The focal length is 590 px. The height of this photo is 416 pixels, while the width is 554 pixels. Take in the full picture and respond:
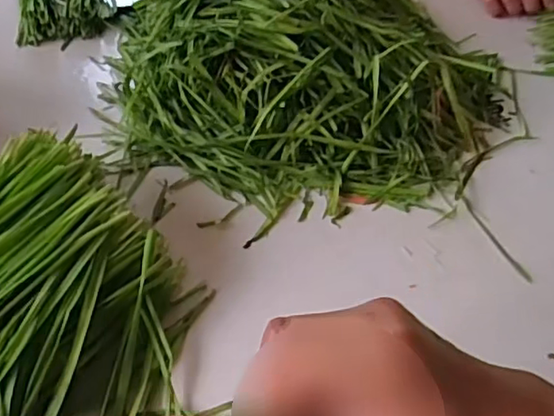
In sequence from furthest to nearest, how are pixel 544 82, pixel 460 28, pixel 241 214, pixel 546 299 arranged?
pixel 460 28, pixel 544 82, pixel 241 214, pixel 546 299

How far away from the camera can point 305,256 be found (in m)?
0.518

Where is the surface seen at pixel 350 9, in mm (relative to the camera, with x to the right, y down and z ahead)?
(75, -205, 616)

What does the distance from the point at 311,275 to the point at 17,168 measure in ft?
0.843

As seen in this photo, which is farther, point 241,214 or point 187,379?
point 241,214

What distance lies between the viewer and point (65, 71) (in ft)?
2.308

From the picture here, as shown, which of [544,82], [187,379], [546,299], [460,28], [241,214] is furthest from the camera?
[460,28]

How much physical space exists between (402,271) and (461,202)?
10.1 centimetres

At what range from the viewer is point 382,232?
0.540m

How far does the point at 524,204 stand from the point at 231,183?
0.893ft

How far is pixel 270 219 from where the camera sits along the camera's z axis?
541 millimetres

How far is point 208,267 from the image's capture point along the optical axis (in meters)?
0.503

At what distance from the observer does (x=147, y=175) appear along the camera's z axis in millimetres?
579

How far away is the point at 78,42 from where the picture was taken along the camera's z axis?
2.472 ft

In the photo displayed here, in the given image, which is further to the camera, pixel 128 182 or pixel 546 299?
pixel 128 182

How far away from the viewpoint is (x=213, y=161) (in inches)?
22.47

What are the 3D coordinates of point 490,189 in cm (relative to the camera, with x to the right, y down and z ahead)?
(20.2, -1.8, 57.6)

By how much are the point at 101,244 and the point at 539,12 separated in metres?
0.634

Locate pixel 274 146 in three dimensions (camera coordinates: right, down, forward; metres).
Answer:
(-0.003, -0.060, 0.581)

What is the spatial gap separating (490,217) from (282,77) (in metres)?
0.234

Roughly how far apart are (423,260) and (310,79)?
7.92 inches

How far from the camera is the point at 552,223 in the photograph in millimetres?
546

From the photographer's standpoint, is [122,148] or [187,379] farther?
[122,148]
